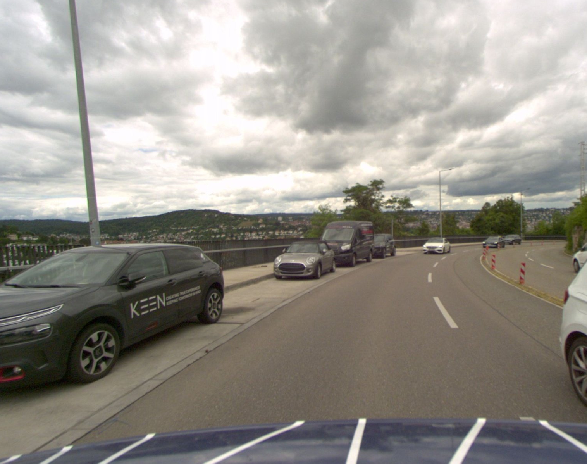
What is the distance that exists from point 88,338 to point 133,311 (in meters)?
0.54

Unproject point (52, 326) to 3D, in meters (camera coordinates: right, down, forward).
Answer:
(-2.33, 0.96, 4.09)

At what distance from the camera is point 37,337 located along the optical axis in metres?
3.96

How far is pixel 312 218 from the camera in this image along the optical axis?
4228 centimetres

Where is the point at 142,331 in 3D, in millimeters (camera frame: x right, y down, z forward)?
(-1904, 1324, 5148)

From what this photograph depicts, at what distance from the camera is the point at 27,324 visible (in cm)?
402

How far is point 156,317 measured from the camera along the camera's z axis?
5.32 m

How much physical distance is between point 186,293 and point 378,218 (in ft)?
124

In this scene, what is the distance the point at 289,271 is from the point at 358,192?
31920 mm

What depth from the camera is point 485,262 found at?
19.9 m

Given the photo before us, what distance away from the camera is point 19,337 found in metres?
3.86

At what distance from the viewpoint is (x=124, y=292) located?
4.91 metres

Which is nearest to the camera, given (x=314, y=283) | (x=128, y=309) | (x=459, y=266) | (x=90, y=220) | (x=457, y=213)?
(x=128, y=309)

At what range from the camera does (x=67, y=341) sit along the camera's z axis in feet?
13.4

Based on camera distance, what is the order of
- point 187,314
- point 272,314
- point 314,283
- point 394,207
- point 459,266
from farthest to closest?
point 394,207 > point 459,266 > point 314,283 > point 272,314 > point 187,314

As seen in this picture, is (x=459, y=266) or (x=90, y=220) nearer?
(x=90, y=220)

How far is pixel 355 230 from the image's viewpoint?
18715 mm

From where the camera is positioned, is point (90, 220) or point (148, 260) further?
point (90, 220)

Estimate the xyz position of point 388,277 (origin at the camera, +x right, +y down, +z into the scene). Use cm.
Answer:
(401, 188, 1402)

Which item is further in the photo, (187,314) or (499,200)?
(499,200)

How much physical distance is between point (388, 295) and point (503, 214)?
6603cm

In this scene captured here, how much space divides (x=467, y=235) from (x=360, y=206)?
20755mm

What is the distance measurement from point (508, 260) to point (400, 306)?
1896 cm
